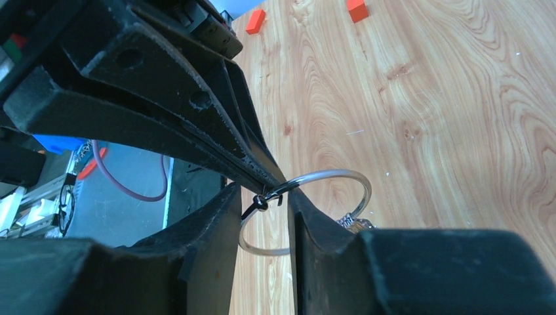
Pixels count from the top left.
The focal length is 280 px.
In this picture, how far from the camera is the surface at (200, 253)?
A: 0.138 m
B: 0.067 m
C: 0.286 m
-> B: 0.067 m
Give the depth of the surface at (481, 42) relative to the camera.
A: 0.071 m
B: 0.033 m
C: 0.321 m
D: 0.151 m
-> C: 0.321 m
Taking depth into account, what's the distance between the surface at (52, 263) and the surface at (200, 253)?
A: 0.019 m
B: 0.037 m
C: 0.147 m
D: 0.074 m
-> B: 0.037 m
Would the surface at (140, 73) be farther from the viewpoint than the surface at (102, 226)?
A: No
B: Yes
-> A: No
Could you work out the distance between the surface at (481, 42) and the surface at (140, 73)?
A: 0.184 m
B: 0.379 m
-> B: 0.379 m
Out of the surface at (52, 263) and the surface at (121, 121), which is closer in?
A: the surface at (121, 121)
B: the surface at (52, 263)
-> B: the surface at (52, 263)
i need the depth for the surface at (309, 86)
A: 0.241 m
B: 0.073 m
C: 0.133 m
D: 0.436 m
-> D: 0.436 m
